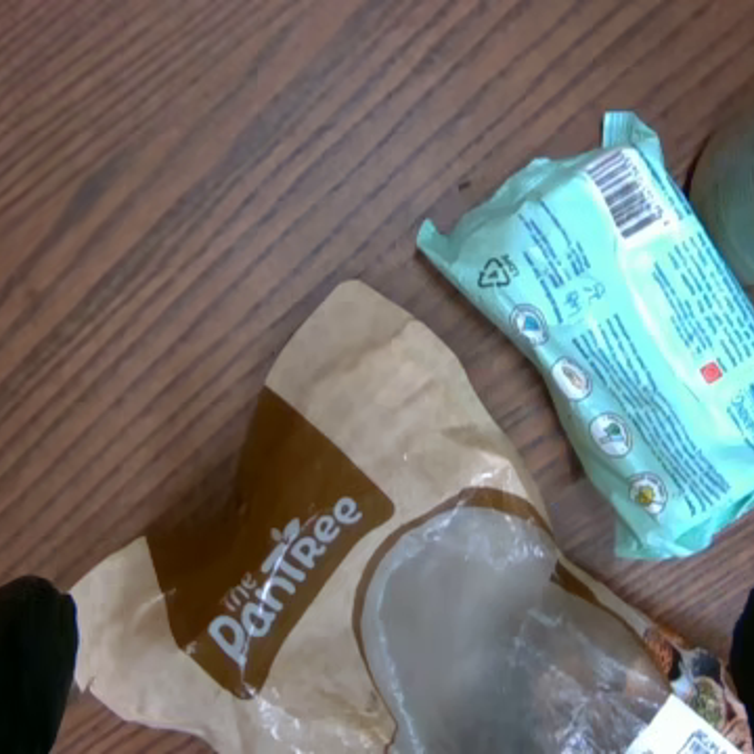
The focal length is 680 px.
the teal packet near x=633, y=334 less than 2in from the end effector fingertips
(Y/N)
N.

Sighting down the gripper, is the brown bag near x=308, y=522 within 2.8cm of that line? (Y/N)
N.

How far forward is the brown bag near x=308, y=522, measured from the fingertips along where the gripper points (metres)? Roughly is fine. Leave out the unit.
0.08

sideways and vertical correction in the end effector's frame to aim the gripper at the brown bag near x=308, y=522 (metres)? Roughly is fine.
left: 0.02, then down: 0.05

